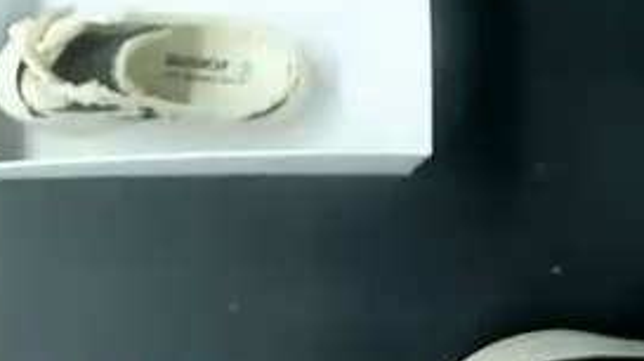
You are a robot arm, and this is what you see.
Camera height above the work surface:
36 cm
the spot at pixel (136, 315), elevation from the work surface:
0 cm
